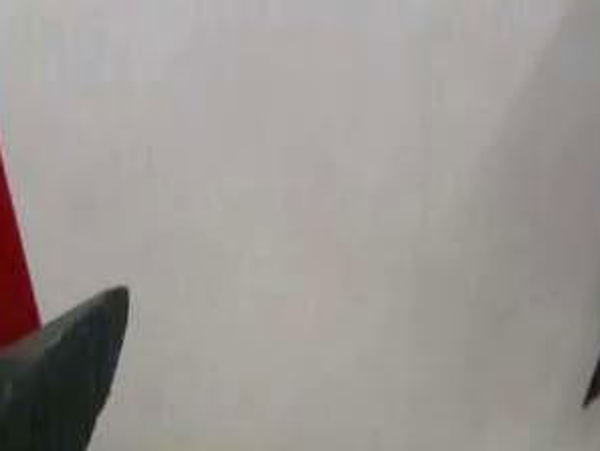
- What distance is the surface at (138, 375) from the camera at?
[A] 17.6 centimeters
[B] 32.4 centimeters
[C] 59.6 centimeters
- [C] 59.6 centimeters
- How distant is the surface at (283, 223) from the surface at (544, 148)?
[A] 20.0 centimeters
[B] 9.3 centimeters
[C] 4.3 centimeters
- [A] 20.0 centimeters
- In the actual world, the surface at (467, 280) is how far from the surface at (477, 116)?
[A] 10.2 centimeters
[B] 6.3 centimeters
- [A] 10.2 centimeters
